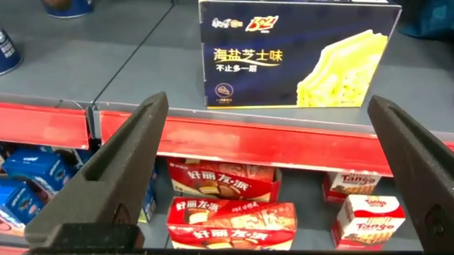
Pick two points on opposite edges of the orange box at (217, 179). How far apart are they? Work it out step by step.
True span ≈ 22.0 cm
Endpoints: (170, 175), (279, 186)
Span in the image = sqrt((279 - 170)^2 + (186 - 175)^2) = 110 px
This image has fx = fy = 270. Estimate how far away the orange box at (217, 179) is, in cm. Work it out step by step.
Depth = focal length * true span / span in the image = 270 * 22.0 / 110 = 54.0 cm
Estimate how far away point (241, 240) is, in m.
0.44
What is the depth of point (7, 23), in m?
0.39
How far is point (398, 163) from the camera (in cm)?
9.8
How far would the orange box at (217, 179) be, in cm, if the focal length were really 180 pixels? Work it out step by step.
Depth = focal length * true span / span in the image = 180 * 22.0 / 110 = 36.0 cm
